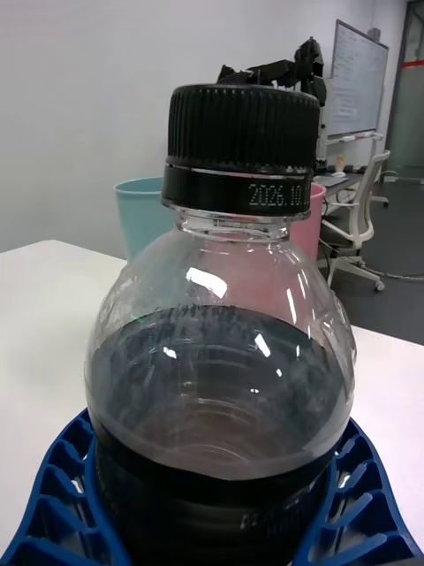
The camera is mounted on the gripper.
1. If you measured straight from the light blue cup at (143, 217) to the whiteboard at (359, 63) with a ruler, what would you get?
About 3900 mm.
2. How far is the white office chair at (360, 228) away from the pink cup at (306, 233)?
About 2127 mm.
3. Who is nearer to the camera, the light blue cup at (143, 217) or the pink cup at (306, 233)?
The pink cup is closer.
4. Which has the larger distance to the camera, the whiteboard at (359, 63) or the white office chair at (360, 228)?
The farther one is the whiteboard.
